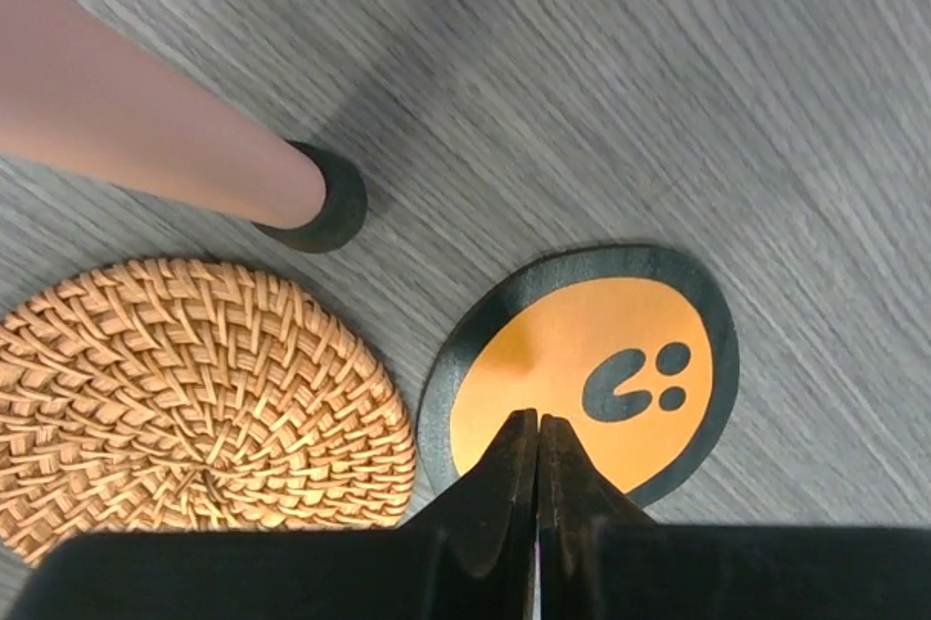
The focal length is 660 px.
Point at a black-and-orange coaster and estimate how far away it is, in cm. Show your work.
Location: (593, 342)
Edge pixels: (436, 361), (737, 381)
Apparent size = sqrt((737 - 436)^2 + (381 - 361)^2) = 302 px
True size: about 8.1 cm
Distance from the camera = focal length * true size / apparent size = 660 * 8.1 / 302 = 17.7 cm
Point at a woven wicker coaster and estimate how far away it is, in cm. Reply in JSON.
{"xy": [175, 403], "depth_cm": 14.6}
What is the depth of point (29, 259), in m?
0.133
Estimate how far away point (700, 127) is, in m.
0.149
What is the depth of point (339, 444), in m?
0.160
